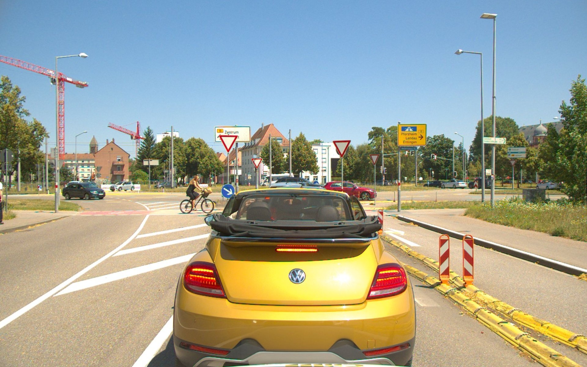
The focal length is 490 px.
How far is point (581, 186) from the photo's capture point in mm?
23281

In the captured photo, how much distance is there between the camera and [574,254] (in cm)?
986

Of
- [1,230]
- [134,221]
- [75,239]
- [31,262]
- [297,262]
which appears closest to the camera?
[297,262]

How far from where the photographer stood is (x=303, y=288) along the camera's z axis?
3.21 metres

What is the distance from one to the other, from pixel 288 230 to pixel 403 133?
75.4ft

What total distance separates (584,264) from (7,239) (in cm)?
1519

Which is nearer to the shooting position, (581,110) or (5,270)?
(5,270)

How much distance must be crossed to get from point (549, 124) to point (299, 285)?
24370mm

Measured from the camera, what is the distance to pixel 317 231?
364cm

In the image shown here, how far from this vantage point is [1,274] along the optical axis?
8.63 metres

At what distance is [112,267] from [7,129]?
3213 cm

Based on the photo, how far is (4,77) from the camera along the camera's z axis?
35.5m

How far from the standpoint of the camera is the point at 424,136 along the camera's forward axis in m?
25.8

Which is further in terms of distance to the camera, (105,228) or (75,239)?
(105,228)

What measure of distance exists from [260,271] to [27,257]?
9344 millimetres

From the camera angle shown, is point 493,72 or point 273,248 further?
point 493,72

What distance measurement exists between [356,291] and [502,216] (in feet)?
50.5

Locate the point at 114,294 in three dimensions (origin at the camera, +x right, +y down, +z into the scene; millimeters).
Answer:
(-2539, 1494, 6824)

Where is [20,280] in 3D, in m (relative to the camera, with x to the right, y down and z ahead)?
(-4.56, 1.57, 8.11)

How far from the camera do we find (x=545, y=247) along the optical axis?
1095 centimetres

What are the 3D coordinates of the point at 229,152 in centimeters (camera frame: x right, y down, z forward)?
(-298, -115, 2138)

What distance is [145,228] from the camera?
16.8 meters

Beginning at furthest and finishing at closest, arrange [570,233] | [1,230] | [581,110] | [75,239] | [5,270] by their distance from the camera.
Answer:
[581,110], [1,230], [75,239], [570,233], [5,270]
